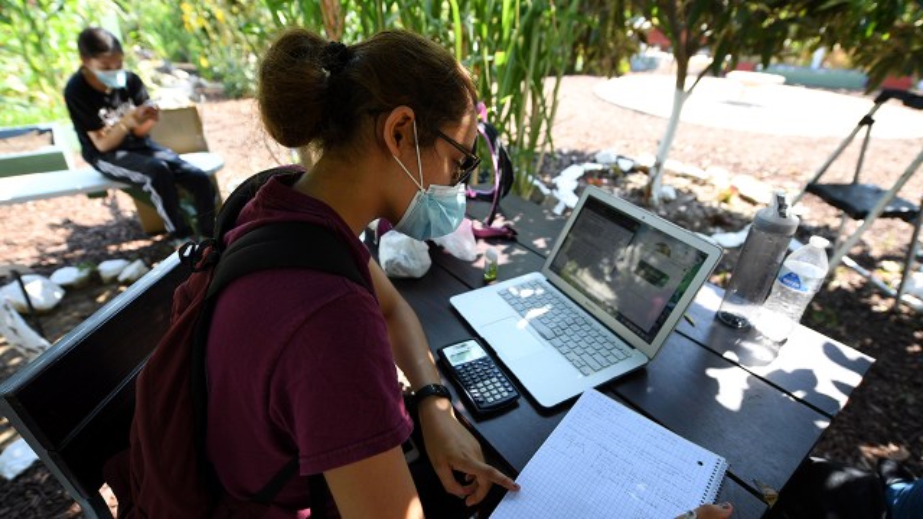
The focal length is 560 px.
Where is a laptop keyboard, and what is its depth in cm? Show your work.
Pixel: (566, 327)
Edges: (509, 287), (613, 364)
Size in pixels = √((613 − 509)² + (364 − 287)²) = 129 px
Real size ≈ 19.1 cm
Distance from the camera = focal length × real size / size in pixels = 560 × 19.1 / 129 = 82.9 cm
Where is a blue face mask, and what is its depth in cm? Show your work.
Pixel: (431, 206)
Edges: (414, 121), (437, 237)
Size in pixels = √((437 − 414)² + (237 − 121)²) = 118 px
Real size ≈ 15.9 cm
Distance from the camera = focal length × real size / size in pixels = 560 × 15.9 / 118 = 75.5 cm
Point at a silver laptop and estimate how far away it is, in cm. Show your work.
Pixel: (592, 300)
Edges: (499, 358), (698, 237)
Size in pixels = √((698 − 499)² + (358 − 237)²) = 233 px
Real size ≈ 33.8 cm
Distance from the camera = focal length × real size / size in pixels = 560 × 33.8 / 233 = 81.2 cm
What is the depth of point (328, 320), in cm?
50.4
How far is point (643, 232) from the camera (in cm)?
79.9
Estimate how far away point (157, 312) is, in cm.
77.0
